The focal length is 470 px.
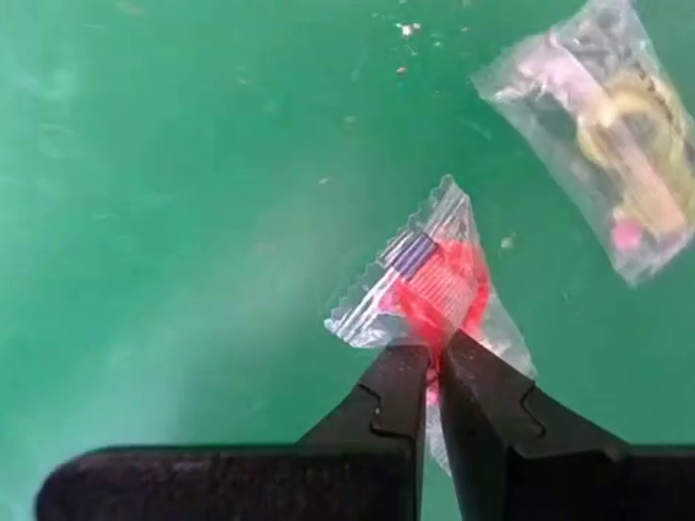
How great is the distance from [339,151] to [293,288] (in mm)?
48

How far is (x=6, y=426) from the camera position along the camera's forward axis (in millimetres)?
198

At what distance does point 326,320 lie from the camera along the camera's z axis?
0.16m

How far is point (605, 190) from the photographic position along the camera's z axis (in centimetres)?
12.8

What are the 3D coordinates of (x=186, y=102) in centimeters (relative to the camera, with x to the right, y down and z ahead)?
(-4.3, -4.2, 12.9)

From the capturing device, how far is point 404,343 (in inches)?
3.71

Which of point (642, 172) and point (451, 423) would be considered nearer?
point (451, 423)

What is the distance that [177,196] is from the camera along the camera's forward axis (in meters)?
0.14

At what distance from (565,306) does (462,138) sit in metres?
0.07

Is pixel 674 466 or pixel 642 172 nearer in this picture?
pixel 674 466

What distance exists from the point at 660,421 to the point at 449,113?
144mm

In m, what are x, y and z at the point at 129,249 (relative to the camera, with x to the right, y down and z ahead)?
(-0.068, -0.003, 0.153)

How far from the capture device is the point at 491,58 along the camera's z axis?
4.56 inches

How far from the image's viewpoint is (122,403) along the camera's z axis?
7.35 inches

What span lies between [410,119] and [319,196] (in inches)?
1.34

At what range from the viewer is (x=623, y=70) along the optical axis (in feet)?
0.37

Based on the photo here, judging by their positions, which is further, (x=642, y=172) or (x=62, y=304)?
(x=62, y=304)
